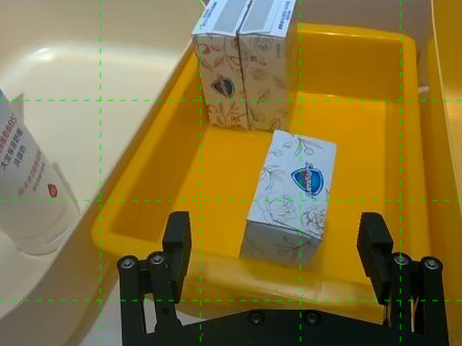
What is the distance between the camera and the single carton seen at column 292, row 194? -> 19.4 centimetres
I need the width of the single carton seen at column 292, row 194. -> 3.5 centimetres
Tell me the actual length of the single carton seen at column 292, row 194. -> 6.7 centimetres
